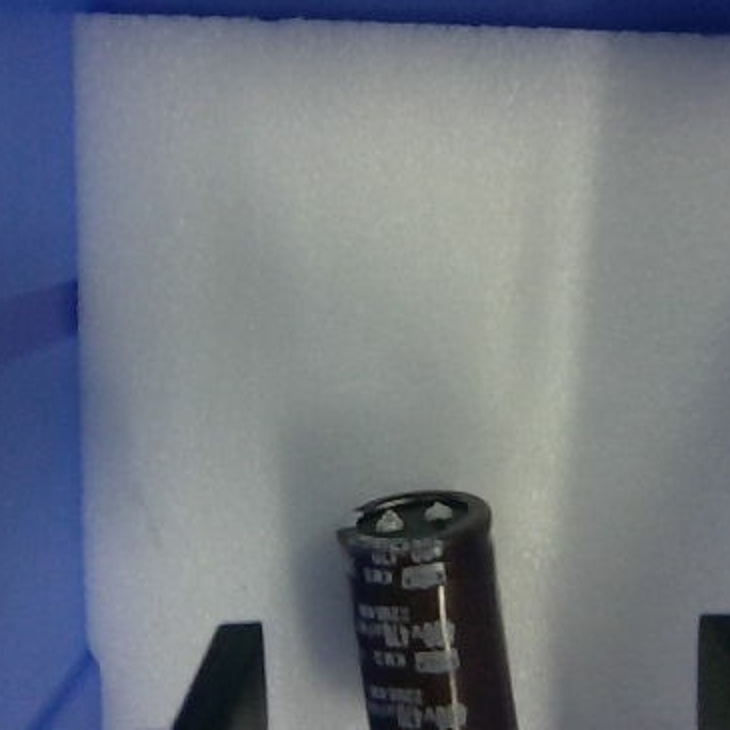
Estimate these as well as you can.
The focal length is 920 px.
Query: What about the capacitor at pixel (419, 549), within 0.042 m of the jaw tips?
Result: yes
